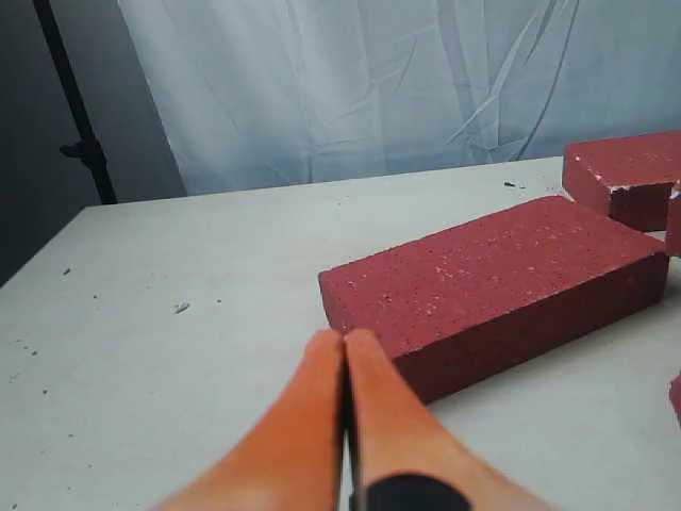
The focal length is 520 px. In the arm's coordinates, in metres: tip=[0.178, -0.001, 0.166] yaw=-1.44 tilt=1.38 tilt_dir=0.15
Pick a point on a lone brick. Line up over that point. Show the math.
Lone brick: pixel (500, 281)
Spot straight below the gripper: below the picture
Error right in the picture: about 0.099 m
Error up in the picture: about 0.212 m
Picture right, in the arm's axes = (cos(yaw), sin(yaw)) = (cos(-1.44), sin(-1.44)) = (0.130, -0.991)
Picture up, in the arm's axes = (-sin(yaw), cos(yaw)) = (0.991, 0.130)
Move = error right * picture right + error up * picture up = 0.099 * (0.130, -0.991) + 0.212 * (0.991, 0.130) = (0.223, -0.071) m
Goal = tip + move = (0.178, -0.001) + (0.223, -0.071) = (0.401, -0.072) m
Length of the move = sqrt(0.223^2 + (-0.071)^2) = 0.234 m
Lined up to begin with (within 0.02 m)? 0.234 >= 0.02, so no
